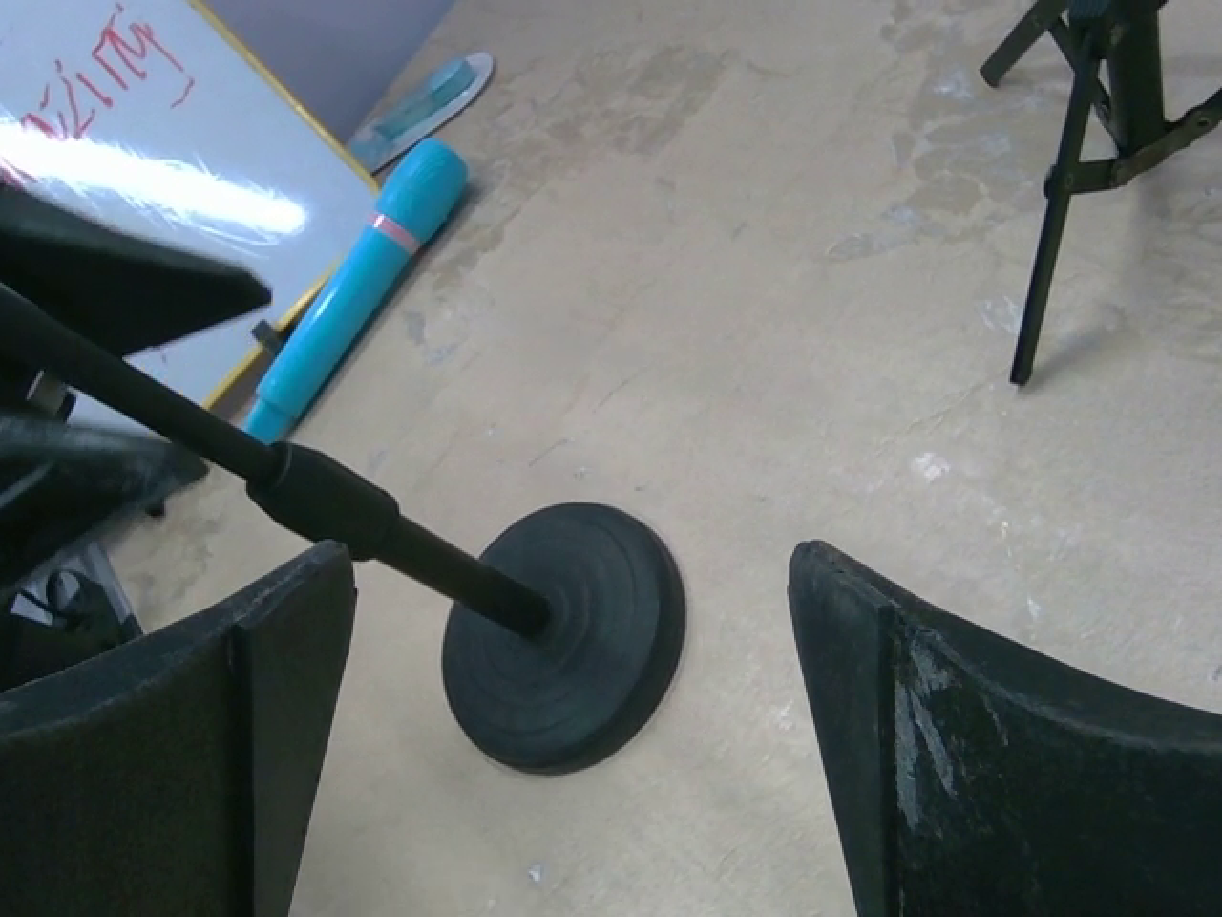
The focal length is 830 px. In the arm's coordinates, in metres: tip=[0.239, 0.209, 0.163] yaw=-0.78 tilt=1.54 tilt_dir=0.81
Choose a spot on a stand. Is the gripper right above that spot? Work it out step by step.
Stand: pixel (1102, 42)
Where the gripper would land: (857, 768)
Gap right in the image ≈ 0.132 m
Gap up in the image ≈ 0.156 m
Image right, in the arm's axes = (cos(yaw), sin(yaw)) = (cos(-0.78), sin(-0.78)) = (0.711, -0.703)
Image up, in the arm's axes = (-sin(yaw), cos(yaw)) = (0.703, 0.711)
Move = gap right · image right + gap up · image up = 0.132 · (0.711, -0.703) + 0.156 · (0.703, 0.711) = (0.204, 0.018) m
Target = tip + move = (0.239, 0.209) + (0.204, 0.018) = (0.443, 0.227) m
Length of the move = √(0.204² + 0.018²) = 0.205 m
Lined up (within 0.02 m)? 0.205 ≥ 0.02, so no
